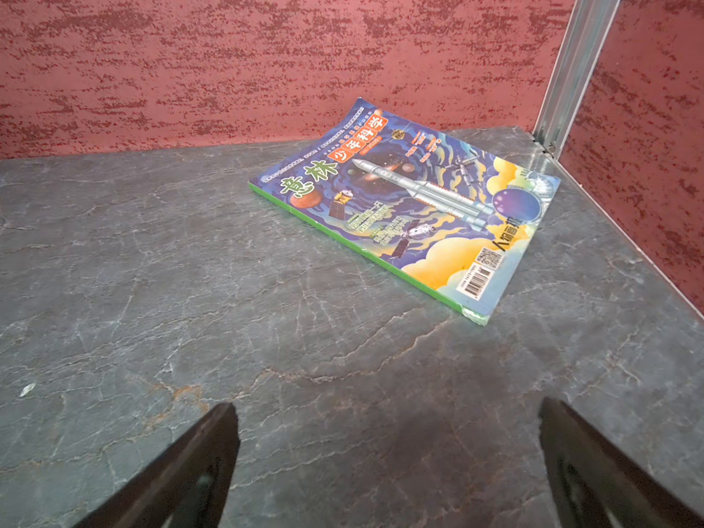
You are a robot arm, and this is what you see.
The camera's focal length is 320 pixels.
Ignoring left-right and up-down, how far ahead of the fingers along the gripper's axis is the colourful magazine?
21.8cm
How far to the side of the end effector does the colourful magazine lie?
2.0cm right
